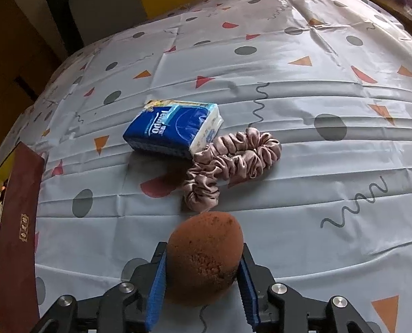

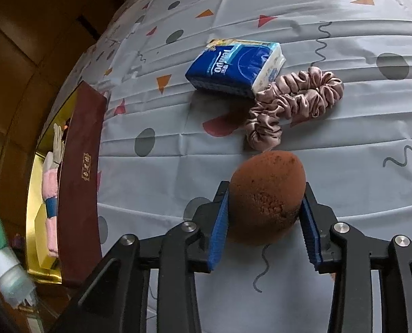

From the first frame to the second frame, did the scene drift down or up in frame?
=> Up
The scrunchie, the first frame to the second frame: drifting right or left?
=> Right
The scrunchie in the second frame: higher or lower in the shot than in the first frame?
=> Higher
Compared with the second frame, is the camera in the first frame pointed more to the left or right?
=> Right
